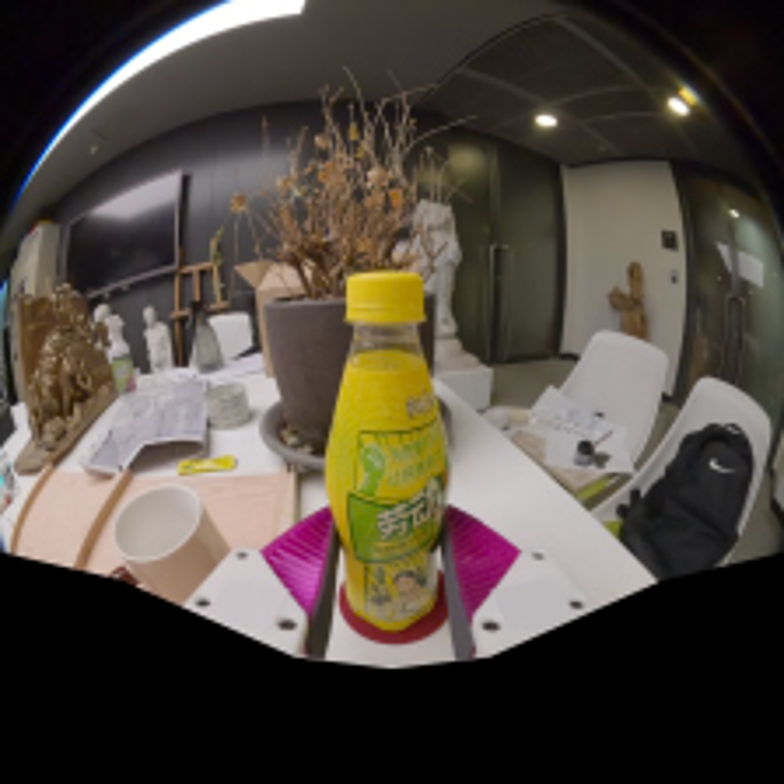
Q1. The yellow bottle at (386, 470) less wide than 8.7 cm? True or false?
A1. true

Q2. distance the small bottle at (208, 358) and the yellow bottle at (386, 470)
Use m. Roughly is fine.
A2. Somewhere around 0.84 m.

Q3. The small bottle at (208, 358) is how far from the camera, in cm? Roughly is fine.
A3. The small bottle at (208, 358) sits about 76 cm away.

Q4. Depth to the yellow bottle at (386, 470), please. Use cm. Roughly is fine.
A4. 12 cm from the camera.

